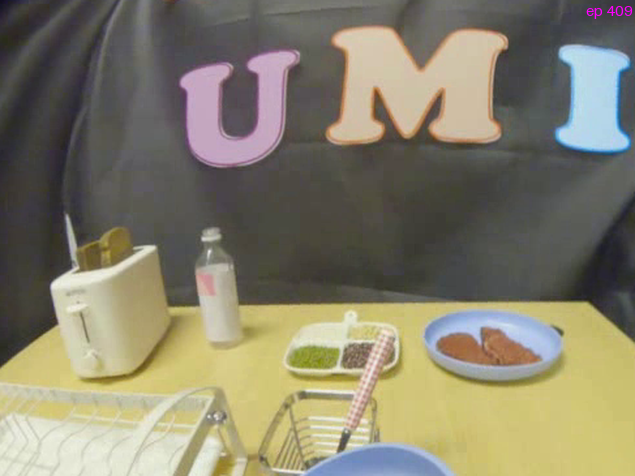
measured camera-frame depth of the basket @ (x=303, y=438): 16.1 inches
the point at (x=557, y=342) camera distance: 20.1 inches
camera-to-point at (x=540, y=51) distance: 30.8 inches
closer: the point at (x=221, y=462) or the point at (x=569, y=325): The point at (x=221, y=462)
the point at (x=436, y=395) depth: 18.5 inches
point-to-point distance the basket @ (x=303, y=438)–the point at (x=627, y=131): 36.5 inches
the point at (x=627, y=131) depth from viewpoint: 29.4 inches
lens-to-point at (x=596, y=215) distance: 30.2 inches
